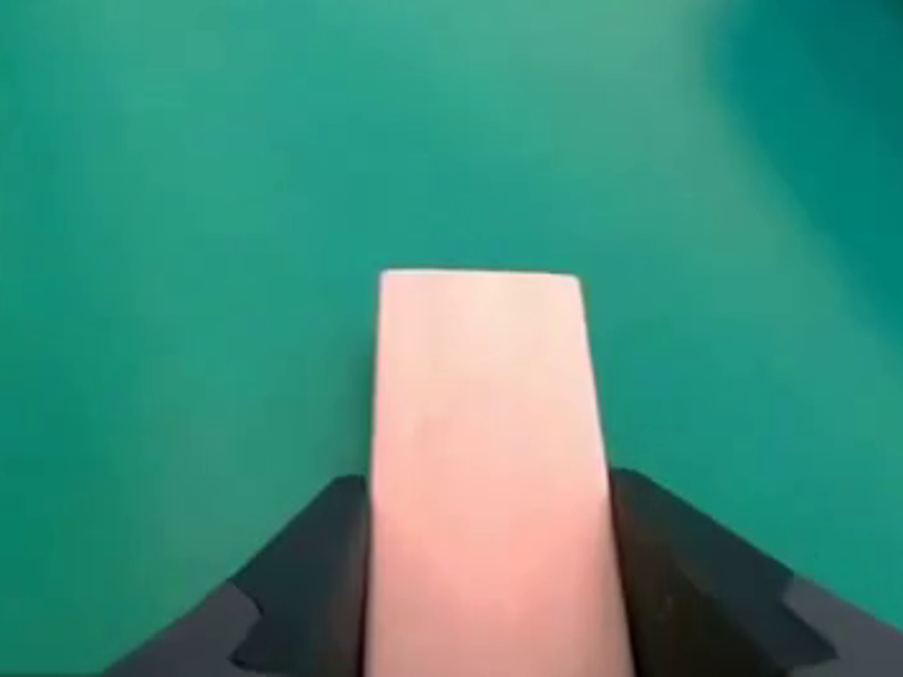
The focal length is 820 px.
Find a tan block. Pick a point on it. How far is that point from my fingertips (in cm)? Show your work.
Where the fingertips would meet: at (468, 509), depth ≈ 10.9 cm
Tan block: at (493, 480), depth ≈ 9.7 cm
Ahead = object depth − fingertip depth = 9.7 − 10.9 = -1.2 cm
Right of the fingertips ≈ 0.2 cm
Down from the fingertips ≈ -0.5 cm
Total distance = √(ahead² + right² + down²) = √((-1.2)² + 0.2² + (-0.5)²) = 1.3 cm
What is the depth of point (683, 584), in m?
0.07
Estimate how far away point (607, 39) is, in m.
0.17
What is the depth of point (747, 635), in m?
0.06
